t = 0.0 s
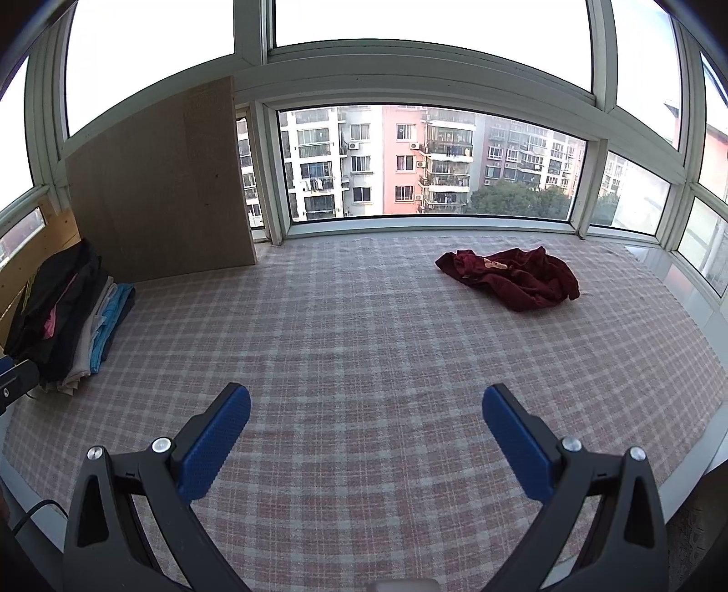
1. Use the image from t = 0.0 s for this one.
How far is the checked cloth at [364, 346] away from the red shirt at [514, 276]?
About 0.310 metres
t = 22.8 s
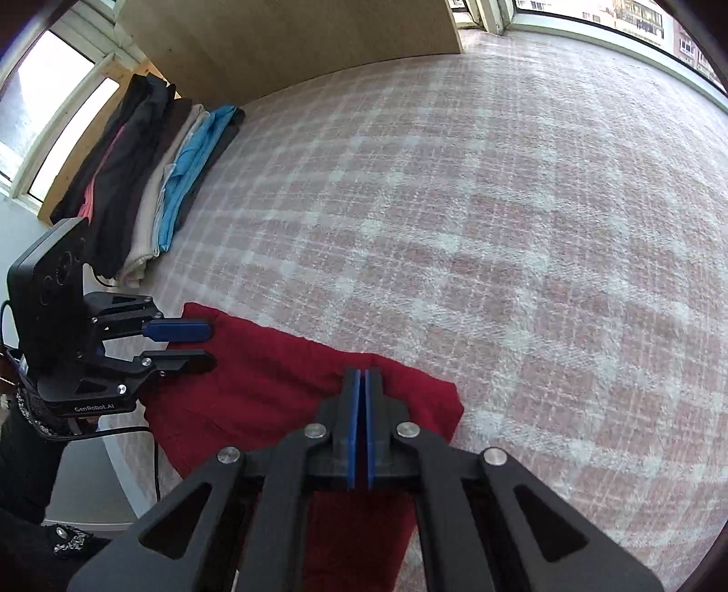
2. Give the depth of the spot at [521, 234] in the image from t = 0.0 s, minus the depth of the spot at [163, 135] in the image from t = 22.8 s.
0.413 metres
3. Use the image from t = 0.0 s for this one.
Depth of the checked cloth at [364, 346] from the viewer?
About 0.387 metres
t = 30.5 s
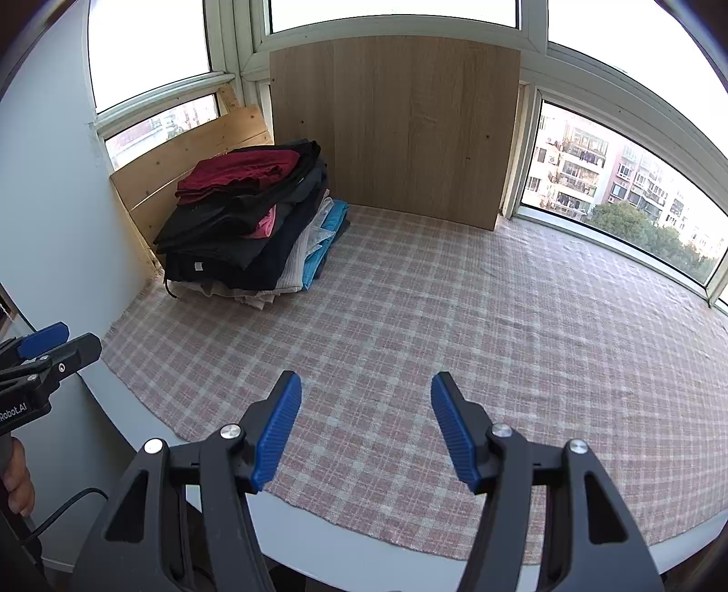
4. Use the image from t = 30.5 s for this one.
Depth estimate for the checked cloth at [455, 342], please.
About 0.374 metres
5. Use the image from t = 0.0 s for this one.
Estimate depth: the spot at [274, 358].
About 0.373 metres
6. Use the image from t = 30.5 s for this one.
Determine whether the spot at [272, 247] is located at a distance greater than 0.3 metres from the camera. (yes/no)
Yes
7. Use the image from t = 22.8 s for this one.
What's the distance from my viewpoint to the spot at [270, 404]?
About 0.157 metres
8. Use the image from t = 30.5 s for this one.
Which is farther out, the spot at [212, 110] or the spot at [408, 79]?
The spot at [212, 110]
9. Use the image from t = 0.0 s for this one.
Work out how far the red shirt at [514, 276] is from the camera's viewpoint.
About 0.467 metres
